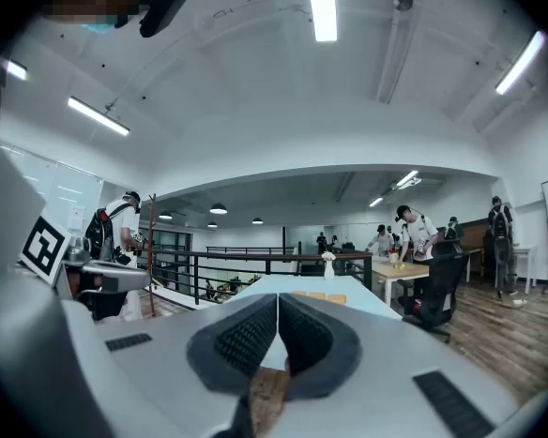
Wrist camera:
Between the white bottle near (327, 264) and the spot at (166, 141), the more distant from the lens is the spot at (166, 141).
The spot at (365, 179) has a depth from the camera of 4.7 meters.
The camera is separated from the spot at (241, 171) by 2.1 meters.
